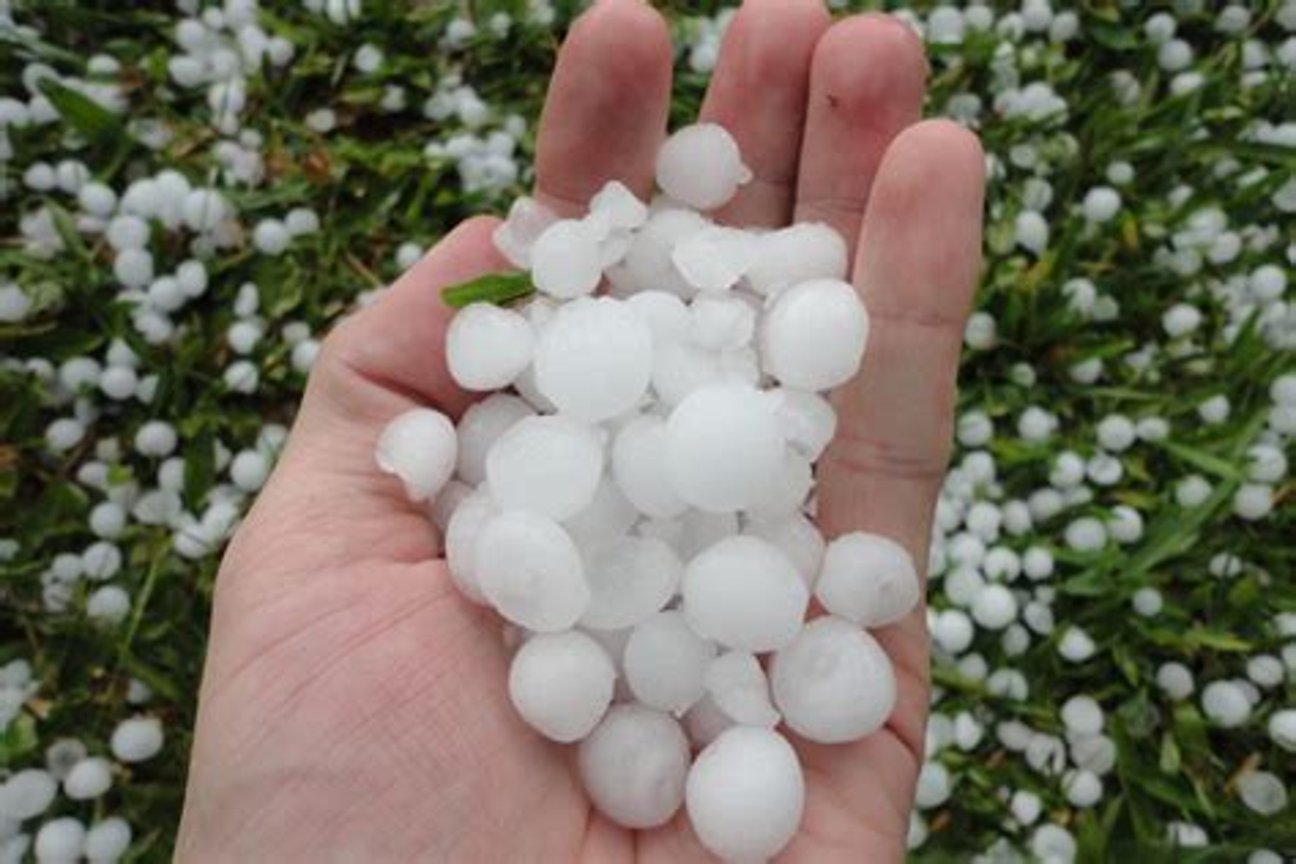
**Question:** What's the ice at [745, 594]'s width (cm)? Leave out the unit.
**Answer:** 1.7

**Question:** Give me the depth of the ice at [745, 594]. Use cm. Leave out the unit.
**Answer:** 26.1

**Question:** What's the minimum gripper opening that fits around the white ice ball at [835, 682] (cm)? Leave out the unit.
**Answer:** 1.6

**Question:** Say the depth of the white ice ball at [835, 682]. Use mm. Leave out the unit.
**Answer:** 264

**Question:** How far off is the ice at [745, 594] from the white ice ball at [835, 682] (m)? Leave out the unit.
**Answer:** 0.017

